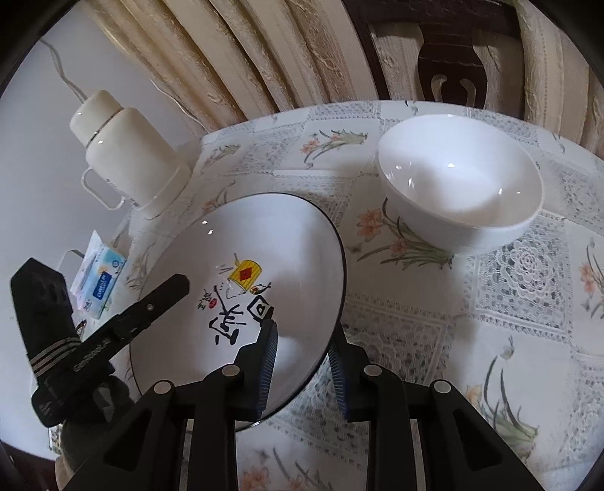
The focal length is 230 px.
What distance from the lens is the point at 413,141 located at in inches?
5.45

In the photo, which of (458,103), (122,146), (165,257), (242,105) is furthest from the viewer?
(242,105)

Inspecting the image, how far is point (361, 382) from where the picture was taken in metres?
0.073

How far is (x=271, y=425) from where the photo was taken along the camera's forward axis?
126mm

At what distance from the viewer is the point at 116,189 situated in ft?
0.880

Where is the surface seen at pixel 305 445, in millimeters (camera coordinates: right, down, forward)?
(1, 110, 113)

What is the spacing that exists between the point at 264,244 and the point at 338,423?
0.138m

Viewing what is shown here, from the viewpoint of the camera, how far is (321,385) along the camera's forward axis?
5.09 inches

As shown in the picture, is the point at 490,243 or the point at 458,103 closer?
the point at 490,243

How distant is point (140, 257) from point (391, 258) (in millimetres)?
335

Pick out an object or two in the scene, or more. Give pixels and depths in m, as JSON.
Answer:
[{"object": "tablecloth", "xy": [434, 340], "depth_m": 0.116}, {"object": "white bowl", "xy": [459, 189], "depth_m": 0.153}]

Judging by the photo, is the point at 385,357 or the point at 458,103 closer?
the point at 385,357

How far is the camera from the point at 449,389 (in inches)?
2.38

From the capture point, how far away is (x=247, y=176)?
10.53 inches

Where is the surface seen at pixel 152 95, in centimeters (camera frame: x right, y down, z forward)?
(-61.5, -69.3, 60.0)

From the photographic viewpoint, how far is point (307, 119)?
0.275 m

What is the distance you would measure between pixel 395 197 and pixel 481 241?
52 mm

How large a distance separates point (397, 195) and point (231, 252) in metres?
0.138
